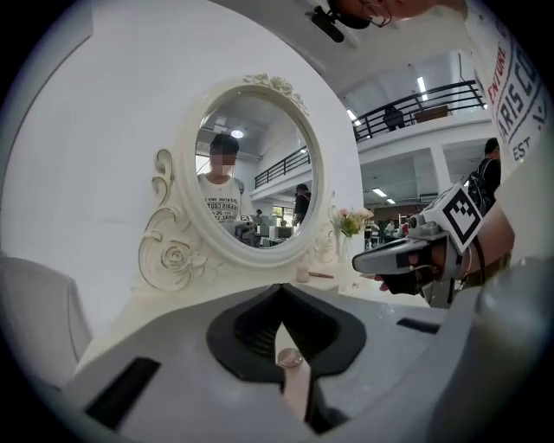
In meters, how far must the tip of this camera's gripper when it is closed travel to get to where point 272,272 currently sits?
0.29

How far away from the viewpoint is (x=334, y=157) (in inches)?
23.92

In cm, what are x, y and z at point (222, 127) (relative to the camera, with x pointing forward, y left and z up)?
(31.6, 16.4, 27.0)

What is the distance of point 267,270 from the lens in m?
0.36

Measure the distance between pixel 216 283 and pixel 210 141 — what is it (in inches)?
14.49

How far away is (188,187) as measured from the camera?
0.804 ft

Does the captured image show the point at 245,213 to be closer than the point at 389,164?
Yes

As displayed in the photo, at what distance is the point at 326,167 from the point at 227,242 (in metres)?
0.50

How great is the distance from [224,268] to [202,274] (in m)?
0.05

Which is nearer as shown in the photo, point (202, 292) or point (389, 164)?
point (202, 292)

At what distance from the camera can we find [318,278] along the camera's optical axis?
403 mm

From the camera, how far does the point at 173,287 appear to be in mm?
223

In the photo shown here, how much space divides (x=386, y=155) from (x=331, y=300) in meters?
3.22

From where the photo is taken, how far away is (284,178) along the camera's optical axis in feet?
1.51

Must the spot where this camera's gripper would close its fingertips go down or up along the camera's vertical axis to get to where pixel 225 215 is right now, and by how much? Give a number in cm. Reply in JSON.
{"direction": "up", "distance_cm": 6.5}

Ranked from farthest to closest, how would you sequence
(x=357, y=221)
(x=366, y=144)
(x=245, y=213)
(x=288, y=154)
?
(x=366, y=144) → (x=357, y=221) → (x=288, y=154) → (x=245, y=213)

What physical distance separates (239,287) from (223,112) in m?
0.51

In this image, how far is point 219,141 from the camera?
314 mm

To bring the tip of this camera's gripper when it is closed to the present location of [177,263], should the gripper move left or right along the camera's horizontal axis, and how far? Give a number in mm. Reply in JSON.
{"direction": "left", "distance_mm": 222}

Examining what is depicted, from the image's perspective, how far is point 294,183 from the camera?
1.602 ft

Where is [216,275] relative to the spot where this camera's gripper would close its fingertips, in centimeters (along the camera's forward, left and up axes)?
(17.7, 15.8, -8.1)

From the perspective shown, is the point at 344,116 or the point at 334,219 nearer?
the point at 334,219

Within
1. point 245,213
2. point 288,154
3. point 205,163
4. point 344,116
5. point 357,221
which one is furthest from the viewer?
point 344,116

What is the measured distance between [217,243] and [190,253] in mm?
64

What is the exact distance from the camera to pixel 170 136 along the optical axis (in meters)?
0.22

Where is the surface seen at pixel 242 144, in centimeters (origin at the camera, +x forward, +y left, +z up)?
(36.2, 11.0, 23.2)

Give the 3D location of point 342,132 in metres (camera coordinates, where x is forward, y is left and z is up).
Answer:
(0.737, -0.430, 0.593)
